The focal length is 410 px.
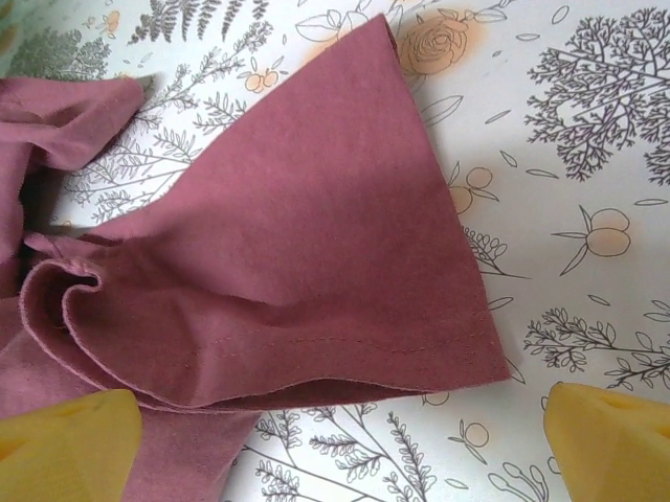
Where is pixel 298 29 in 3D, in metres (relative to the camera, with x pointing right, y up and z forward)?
(-0.019, 0.106, 0.195)

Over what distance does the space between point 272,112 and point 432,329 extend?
4.00 inches

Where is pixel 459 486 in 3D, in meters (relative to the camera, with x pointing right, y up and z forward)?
(0.036, -0.071, 0.122)

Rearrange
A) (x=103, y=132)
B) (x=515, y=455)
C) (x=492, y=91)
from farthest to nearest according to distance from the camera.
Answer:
1. (x=103, y=132)
2. (x=492, y=91)
3. (x=515, y=455)

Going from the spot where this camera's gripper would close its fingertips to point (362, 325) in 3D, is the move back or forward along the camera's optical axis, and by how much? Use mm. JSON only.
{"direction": "forward", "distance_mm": 42}

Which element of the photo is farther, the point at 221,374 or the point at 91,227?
the point at 91,227

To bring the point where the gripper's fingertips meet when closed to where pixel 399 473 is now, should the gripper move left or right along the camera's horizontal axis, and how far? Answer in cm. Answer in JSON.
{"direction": "right", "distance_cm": 1.8}

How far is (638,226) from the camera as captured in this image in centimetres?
11.8

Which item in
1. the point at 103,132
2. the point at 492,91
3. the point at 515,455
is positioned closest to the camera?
the point at 515,455

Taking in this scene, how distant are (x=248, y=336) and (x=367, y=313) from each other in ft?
0.133

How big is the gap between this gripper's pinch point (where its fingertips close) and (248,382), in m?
0.039

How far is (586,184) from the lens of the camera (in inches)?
4.98

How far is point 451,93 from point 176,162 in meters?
0.138

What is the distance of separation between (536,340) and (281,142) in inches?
4.44

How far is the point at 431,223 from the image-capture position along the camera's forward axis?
0.457ft

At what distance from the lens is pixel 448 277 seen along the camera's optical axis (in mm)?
133

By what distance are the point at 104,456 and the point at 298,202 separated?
0.329 ft

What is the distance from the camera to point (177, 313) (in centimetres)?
14.7

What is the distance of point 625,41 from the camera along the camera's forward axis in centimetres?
13.2

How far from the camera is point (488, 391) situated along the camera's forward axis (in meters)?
0.124

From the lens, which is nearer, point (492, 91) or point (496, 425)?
point (496, 425)

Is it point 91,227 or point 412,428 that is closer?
point 412,428

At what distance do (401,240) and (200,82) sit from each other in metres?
0.149

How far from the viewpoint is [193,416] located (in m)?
0.133

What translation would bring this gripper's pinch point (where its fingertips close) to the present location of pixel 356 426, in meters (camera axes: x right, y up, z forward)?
(0.005, -0.024, 0.046)

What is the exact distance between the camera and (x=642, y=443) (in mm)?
66

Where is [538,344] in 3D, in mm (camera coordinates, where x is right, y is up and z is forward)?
(60, -28, 122)
